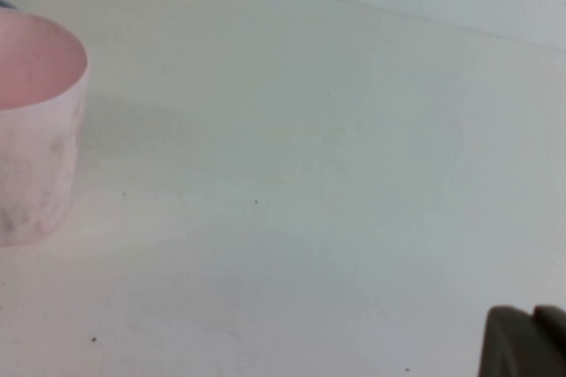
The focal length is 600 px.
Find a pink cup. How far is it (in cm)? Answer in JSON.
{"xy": [20, 134], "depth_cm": 23.3}
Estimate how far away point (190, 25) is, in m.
0.47
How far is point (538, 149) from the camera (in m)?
0.46
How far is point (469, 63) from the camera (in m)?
0.53
